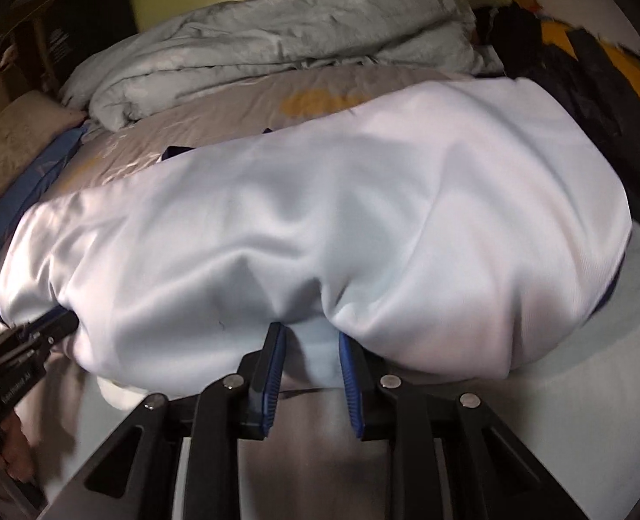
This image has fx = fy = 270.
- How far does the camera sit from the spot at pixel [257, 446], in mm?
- 95mm
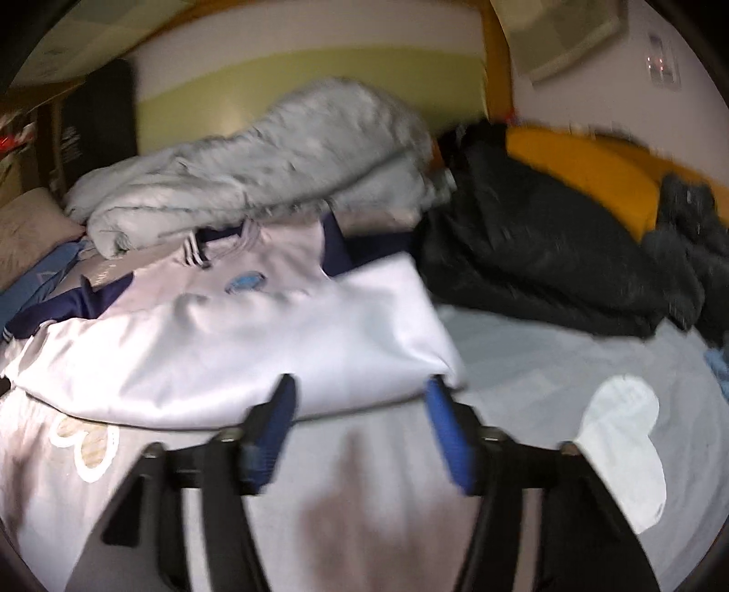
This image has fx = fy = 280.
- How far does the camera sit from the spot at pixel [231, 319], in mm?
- 251mm
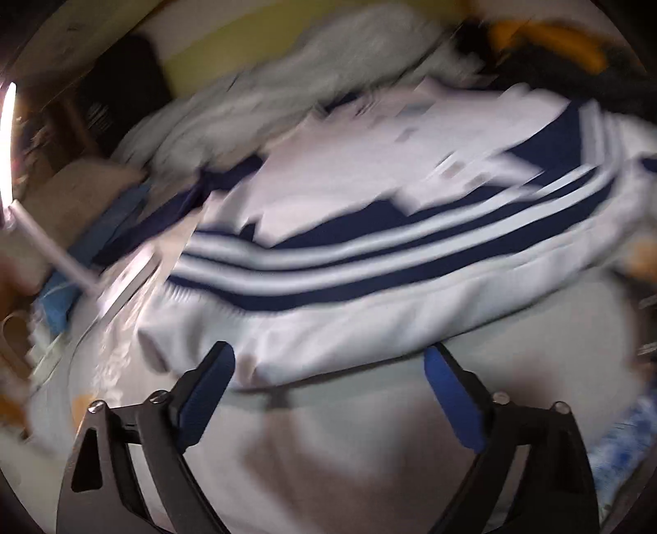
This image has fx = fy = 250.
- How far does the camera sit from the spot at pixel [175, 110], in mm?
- 632mm
